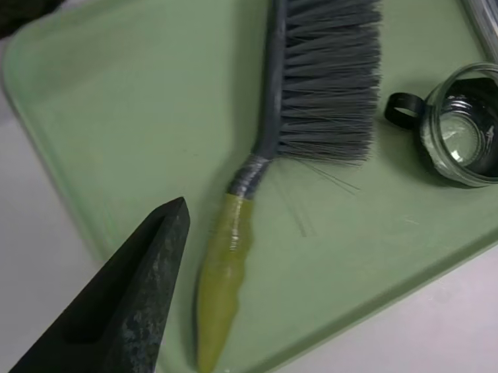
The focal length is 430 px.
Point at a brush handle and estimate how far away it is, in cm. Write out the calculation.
Position in the image: (230, 242)
Edge pixels: (199, 281), (238, 290)
Size in the image = √((238 - 199)² + (290 - 281)²) = 40 px
Actual size ≈ 2.4 cm
Depth = focal length · actual size / size in the image = 430 · 2.4 / 40 = 25.8 cm
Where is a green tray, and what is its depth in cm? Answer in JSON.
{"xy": [133, 69], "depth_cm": 28.5}
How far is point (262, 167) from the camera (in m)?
0.26
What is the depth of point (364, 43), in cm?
25.9
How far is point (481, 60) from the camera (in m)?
0.32
